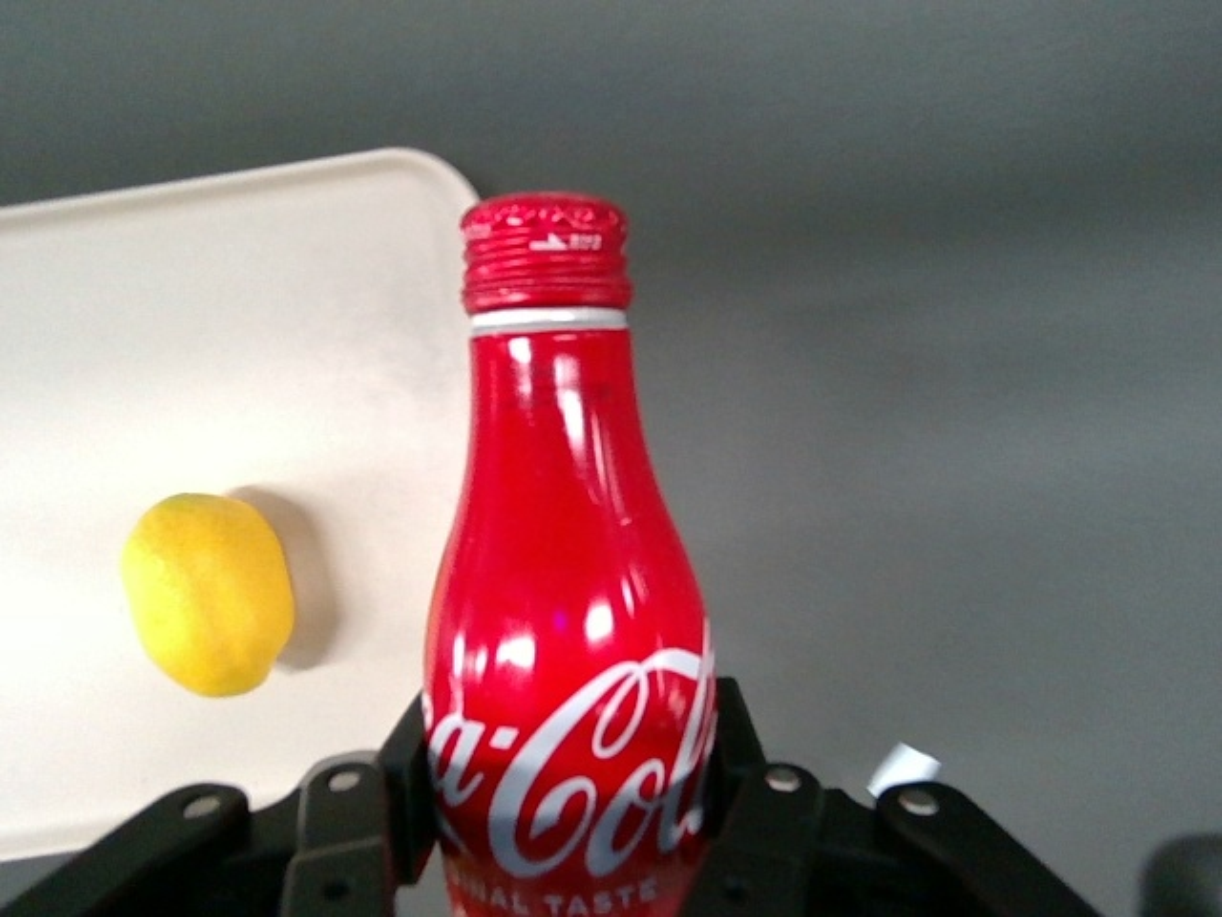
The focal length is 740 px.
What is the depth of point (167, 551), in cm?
26.3
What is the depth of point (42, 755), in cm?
32.6
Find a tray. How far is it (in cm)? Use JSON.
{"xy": [249, 335], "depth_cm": 29.9}
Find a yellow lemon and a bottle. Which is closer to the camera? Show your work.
Yellow lemon: pixel (205, 572), depth ~ 26.5 cm
Bottle: pixel (569, 705), depth ~ 10.4 cm
Depths: 10.4 < 26.5
Closer: bottle
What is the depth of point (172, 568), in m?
0.262
